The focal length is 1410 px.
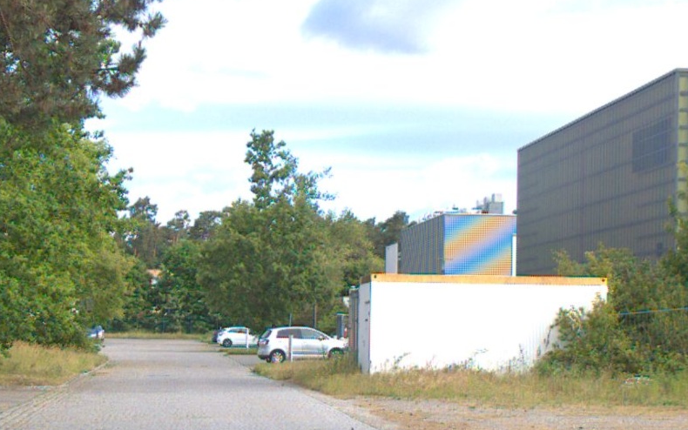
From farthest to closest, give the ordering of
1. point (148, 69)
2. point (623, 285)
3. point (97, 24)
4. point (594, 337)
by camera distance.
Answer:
point (623, 285) → point (594, 337) → point (148, 69) → point (97, 24)

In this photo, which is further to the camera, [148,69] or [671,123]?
[671,123]

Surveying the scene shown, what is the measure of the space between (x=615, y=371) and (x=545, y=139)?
3471 cm

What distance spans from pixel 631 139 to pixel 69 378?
27295 millimetres

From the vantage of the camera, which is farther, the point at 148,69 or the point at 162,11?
the point at 148,69

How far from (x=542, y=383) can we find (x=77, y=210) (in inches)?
482

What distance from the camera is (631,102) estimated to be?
57.1 m

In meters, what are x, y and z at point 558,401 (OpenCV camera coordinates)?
(4.32, 3.61, 28.83)

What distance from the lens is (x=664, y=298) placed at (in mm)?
36488

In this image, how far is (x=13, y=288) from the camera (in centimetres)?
3334

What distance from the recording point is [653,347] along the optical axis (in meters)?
36.0

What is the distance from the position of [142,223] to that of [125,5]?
2159 cm

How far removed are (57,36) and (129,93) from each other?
4.43ft

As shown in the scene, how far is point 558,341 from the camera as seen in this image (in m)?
36.6

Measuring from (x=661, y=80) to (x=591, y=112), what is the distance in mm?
8258

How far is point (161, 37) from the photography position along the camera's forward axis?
52.6 feet

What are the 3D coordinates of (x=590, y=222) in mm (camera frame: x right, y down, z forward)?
(10551, 338, 62038)

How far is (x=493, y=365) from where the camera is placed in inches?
1434

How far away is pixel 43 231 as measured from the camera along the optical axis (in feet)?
111

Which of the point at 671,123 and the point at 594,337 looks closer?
the point at 594,337

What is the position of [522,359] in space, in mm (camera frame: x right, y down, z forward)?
(4525, 3557, 36462)

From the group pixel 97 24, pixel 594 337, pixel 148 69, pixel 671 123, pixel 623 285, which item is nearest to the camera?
pixel 97 24

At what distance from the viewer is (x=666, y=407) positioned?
91.2 feet
